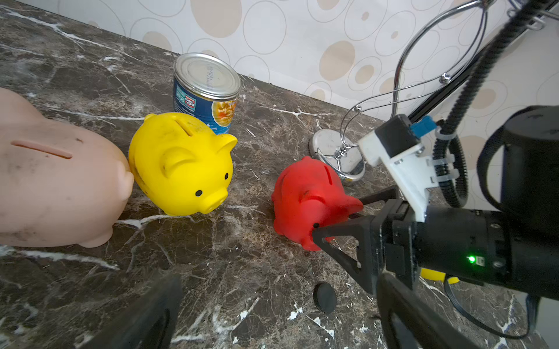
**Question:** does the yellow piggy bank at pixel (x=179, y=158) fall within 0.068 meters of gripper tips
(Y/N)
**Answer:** N

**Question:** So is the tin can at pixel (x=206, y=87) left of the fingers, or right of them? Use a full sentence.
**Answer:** Compared with the jaws, the tin can at pixel (x=206, y=87) is off to the left.

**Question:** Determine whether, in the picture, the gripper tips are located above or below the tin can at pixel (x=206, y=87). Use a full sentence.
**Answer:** In the picture, the gripper tips are below the tin can at pixel (x=206, y=87).

